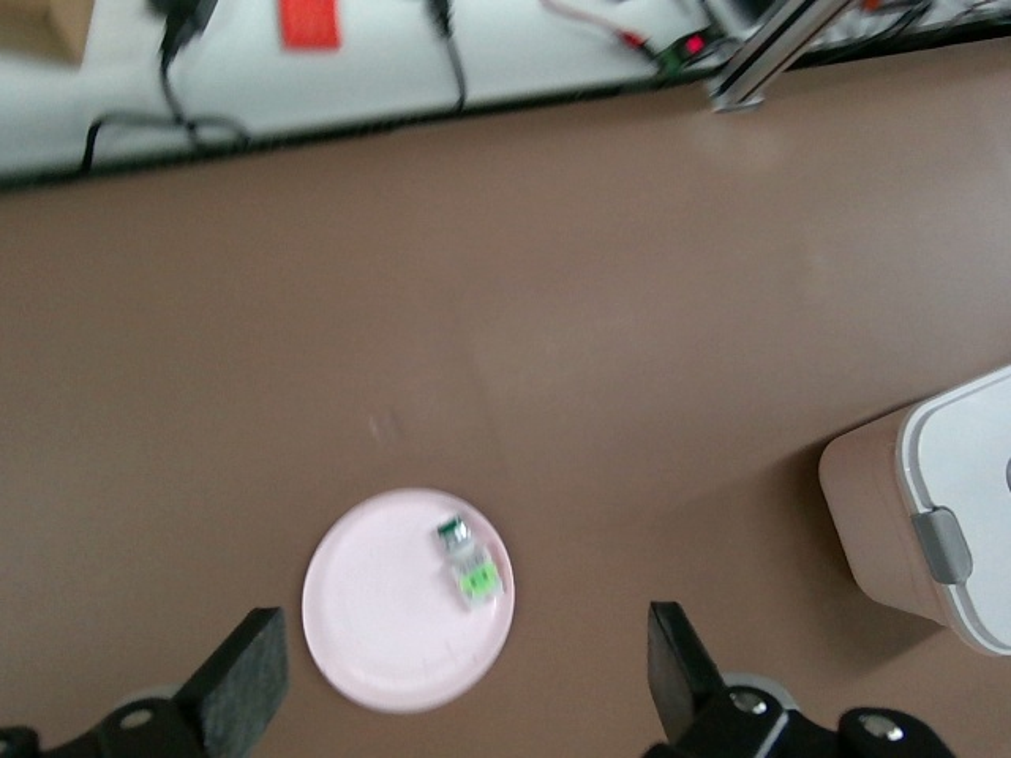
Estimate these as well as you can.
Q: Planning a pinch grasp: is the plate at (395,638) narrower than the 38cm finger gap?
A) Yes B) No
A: A)
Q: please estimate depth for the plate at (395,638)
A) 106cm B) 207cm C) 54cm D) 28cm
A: C)
